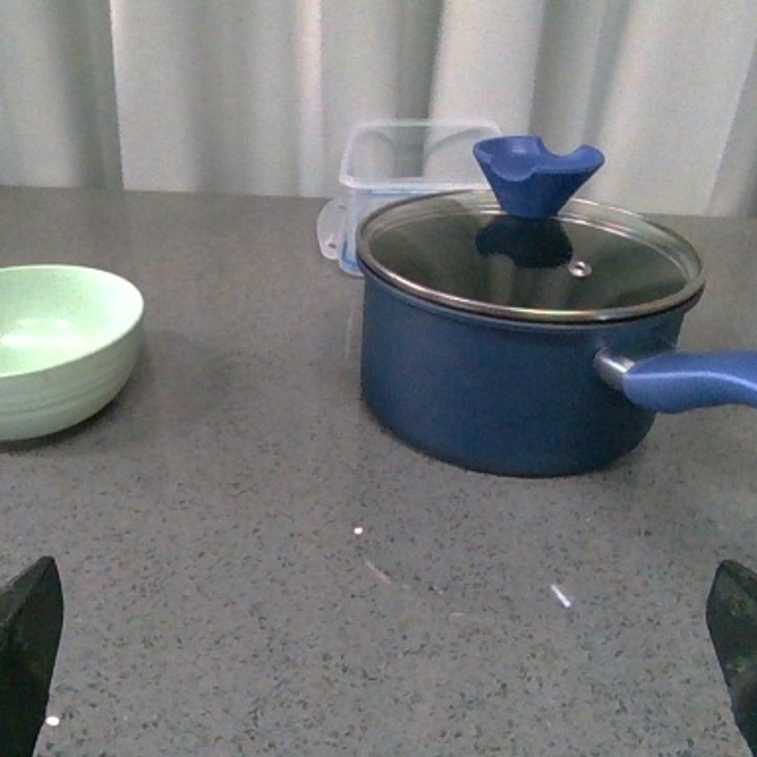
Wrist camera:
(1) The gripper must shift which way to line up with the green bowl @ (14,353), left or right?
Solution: The green bowl? left.
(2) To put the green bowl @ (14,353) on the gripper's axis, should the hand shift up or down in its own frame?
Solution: Shift down.
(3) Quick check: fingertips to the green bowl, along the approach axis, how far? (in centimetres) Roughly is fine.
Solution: 34 centimeters in the pointing direction.
